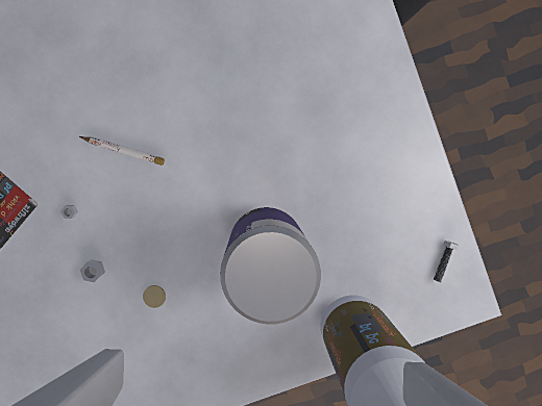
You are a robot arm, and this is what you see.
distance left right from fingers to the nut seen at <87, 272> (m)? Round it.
left 0.18 m

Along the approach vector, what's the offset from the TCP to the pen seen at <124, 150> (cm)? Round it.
22 cm

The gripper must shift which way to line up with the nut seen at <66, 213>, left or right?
left

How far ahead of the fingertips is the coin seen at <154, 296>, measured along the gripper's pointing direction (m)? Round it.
0.23 m

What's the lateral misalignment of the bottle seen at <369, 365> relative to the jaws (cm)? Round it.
right 8 cm

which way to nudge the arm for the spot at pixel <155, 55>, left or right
left

